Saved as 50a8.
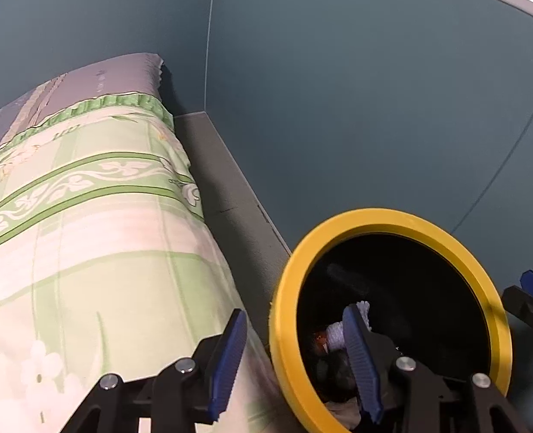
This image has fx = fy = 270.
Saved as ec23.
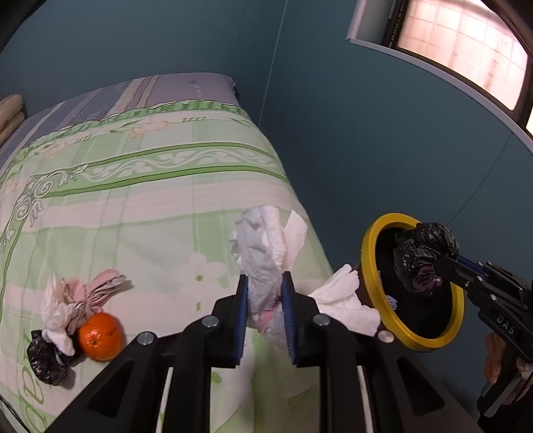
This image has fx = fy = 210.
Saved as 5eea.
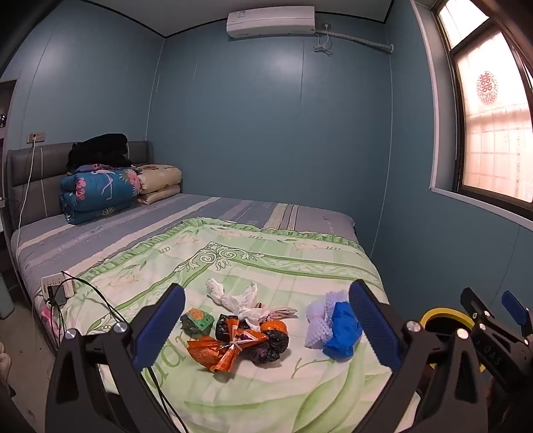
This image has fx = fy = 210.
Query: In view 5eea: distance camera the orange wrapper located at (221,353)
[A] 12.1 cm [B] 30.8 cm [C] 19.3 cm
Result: [B]
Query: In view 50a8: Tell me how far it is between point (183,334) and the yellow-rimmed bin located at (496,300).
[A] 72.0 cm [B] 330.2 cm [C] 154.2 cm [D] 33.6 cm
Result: [D]
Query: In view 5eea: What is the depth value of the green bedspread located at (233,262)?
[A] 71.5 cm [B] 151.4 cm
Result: [A]
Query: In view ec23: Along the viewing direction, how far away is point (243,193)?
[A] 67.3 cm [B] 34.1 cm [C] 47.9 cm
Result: [B]
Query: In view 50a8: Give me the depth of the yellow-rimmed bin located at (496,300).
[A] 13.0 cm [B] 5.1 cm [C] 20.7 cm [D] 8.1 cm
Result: [C]
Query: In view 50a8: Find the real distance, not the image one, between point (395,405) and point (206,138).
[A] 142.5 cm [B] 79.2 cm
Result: [A]
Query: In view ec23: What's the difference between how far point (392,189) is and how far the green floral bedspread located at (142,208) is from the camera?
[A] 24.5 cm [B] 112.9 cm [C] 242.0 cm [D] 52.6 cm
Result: [A]
